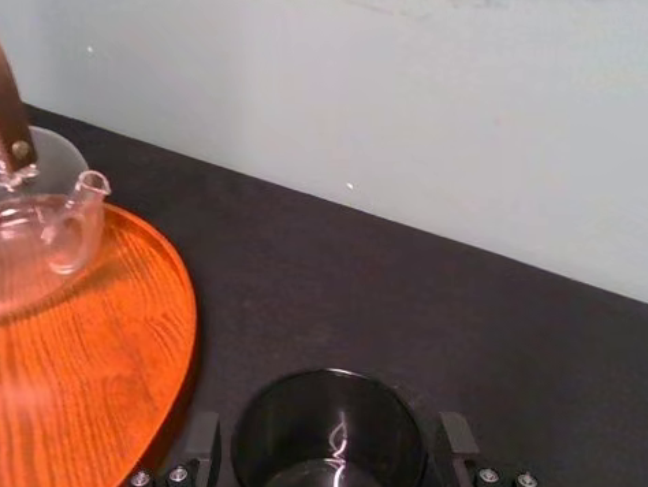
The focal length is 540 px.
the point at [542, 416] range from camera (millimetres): 257
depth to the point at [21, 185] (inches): 11
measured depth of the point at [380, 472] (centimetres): 21
